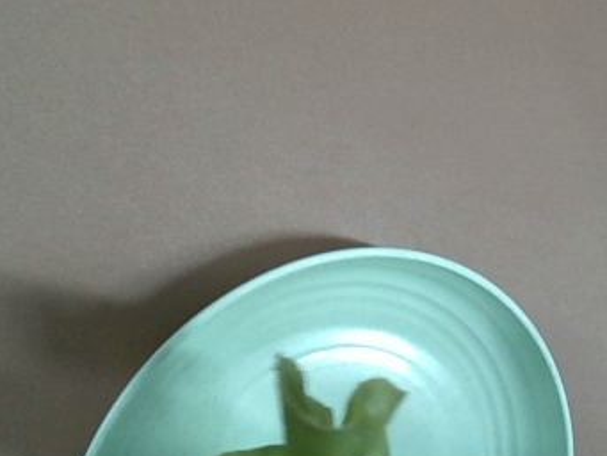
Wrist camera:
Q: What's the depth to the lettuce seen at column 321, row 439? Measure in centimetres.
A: 13.7 cm.
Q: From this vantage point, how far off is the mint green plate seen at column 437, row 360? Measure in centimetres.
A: 27.6 cm.
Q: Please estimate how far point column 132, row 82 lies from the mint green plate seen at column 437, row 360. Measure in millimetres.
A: 154 mm.
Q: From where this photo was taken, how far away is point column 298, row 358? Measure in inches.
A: 9.9 in.
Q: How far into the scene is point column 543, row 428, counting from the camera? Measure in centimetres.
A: 29.7 cm.
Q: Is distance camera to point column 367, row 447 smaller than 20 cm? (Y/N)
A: Y.
